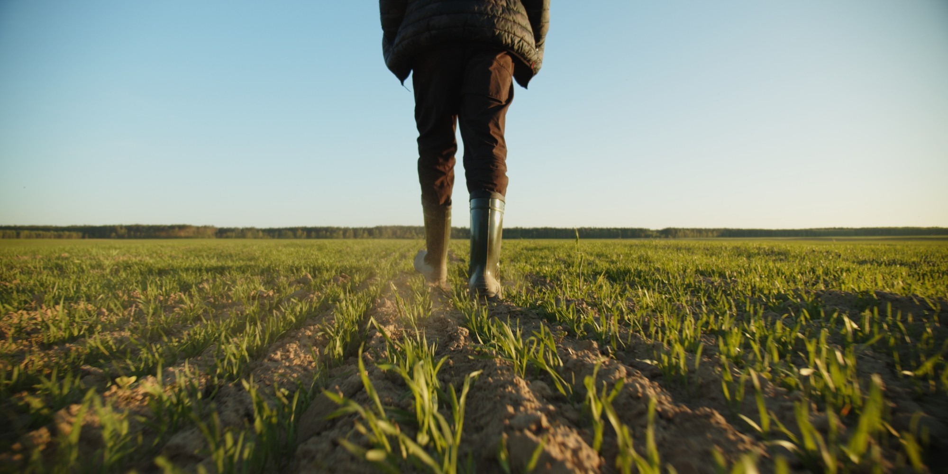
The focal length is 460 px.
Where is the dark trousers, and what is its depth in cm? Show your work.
Location: (467, 106)
Edge pixels: (448, 203), (467, 45)
Span in pixels = sqrt((467 - 448)^2 + (203 - 45)^2) = 159 px
True span: about 51.8 cm
Distance = focal length * true span / span in pixels = 460 * 51.8 / 159 = 149.9 cm
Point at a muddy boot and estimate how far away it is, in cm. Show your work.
Location: (485, 244)
Edge pixels: (483, 298), (487, 191)
Span in pixels = sqrt((487 - 483)^2 + (298 - 191)^2) = 107 px
True span: about 35.2 cm
Distance = focal length * true span / span in pixels = 460 * 35.2 / 107 = 151.3 cm
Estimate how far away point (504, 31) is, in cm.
143.0
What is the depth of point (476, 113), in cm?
147.2
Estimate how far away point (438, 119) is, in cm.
156.1
